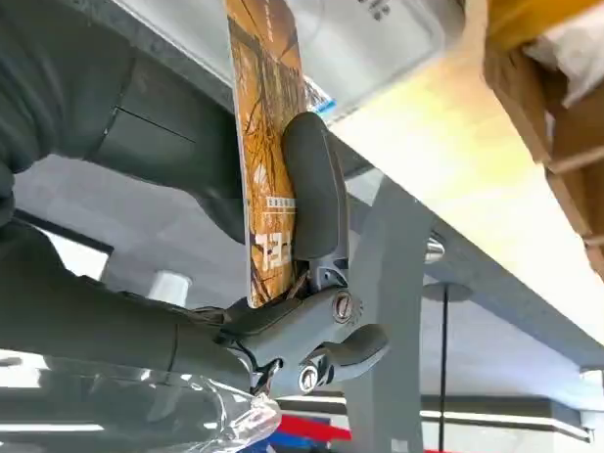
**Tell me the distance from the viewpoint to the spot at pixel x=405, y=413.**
It's 1076mm away.

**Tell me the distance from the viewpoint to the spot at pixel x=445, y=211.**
It's 275mm away.

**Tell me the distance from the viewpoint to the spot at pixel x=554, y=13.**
It's 94mm away.

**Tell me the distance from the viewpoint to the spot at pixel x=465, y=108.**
It's 195mm away.

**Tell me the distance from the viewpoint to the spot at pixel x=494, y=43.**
It's 103mm away.

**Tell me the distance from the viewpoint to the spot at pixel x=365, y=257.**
It's 1291mm away.

